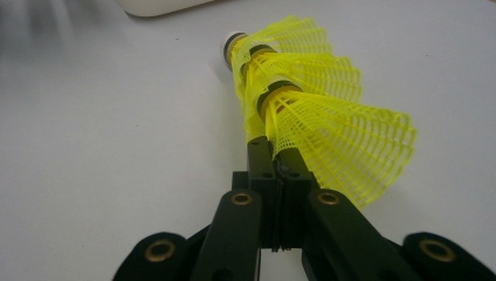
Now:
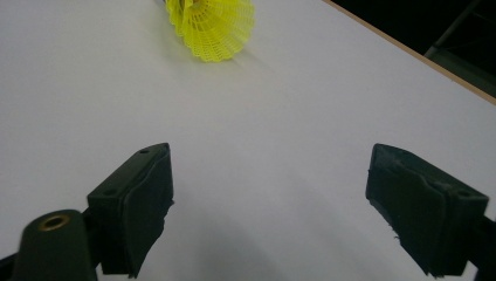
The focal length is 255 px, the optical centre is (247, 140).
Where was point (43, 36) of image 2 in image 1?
[59, 180]
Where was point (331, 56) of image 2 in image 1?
out of view
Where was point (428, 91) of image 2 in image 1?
out of view
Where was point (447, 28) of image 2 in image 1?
out of view
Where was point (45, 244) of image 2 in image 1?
on the gripper
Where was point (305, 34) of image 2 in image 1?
[454, 87]
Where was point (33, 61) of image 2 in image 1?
[33, 239]
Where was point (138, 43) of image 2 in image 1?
[177, 171]
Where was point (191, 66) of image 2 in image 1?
hidden
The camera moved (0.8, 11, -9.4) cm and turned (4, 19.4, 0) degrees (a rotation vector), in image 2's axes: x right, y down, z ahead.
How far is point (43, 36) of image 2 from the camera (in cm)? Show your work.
In image 1: (59, 180)
Lens distortion: small
Corrected for the turn = (59, 180) rotated by (-4, -19.4, 0) degrees = (-135, 220)
Parallax in y = 220 − 36 = 184 px
Pixels from centre = 220 − 140 = 80 px
Depth = (focal length × move down − pixels from centre × move ahead) / parallax = (255 × 11 − 80 × (-9.4)) / 184 = (2805 − (-752)) / 184 = 3557 / 184 = 19.3 cm
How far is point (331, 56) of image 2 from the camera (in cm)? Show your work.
In image 1: out of view, so can't triangulate
Depth by eye ≈ 29.8 cm
